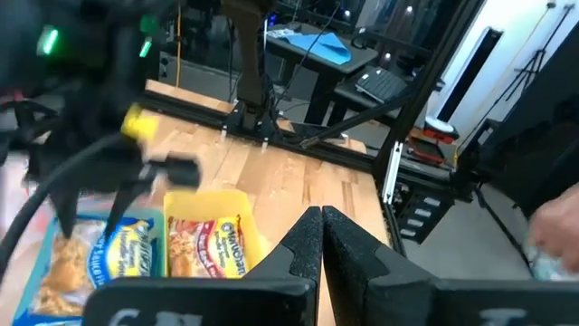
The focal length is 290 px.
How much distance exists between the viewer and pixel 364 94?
1.099 m

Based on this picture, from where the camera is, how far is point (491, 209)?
2571 millimetres

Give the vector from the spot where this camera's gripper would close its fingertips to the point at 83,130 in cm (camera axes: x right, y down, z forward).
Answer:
(-18.7, -4.9, 13.6)

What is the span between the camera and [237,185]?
60.5 centimetres

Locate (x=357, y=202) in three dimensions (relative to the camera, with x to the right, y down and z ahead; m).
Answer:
(0.151, 0.084, 0.675)

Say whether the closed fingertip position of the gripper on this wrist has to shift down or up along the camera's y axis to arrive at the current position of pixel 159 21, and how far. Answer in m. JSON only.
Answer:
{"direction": "up", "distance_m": 0.137}

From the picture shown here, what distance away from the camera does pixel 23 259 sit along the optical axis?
1.214 feet

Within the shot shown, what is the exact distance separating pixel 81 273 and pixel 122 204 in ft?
0.381

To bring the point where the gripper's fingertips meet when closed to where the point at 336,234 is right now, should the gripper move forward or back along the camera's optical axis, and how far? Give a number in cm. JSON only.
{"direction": "back", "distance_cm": 2.9}

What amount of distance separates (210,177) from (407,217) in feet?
1.866

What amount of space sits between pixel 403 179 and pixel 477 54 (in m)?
2.597

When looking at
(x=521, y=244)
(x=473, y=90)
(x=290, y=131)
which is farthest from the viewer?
(x=473, y=90)

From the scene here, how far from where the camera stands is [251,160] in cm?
69.1

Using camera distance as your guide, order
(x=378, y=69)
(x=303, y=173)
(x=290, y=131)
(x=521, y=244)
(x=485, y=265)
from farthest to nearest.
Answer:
1. (x=521, y=244)
2. (x=485, y=265)
3. (x=378, y=69)
4. (x=290, y=131)
5. (x=303, y=173)

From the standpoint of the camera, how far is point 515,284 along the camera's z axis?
0.035 metres

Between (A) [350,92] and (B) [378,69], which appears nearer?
(A) [350,92]

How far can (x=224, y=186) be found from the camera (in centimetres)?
59.4

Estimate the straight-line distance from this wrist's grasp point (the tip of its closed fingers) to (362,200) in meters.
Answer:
0.601

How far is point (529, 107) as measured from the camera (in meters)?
2.649

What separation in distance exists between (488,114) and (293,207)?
3324 mm

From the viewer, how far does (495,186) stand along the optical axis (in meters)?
2.917

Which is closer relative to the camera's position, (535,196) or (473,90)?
(535,196)

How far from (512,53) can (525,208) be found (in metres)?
1.456

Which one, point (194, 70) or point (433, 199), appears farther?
point (194, 70)

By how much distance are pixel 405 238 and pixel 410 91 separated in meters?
0.452

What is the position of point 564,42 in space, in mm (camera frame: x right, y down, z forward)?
(2318, -1056, 2478)

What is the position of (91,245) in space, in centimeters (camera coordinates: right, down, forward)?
(-23.8, 9.5, 34.5)
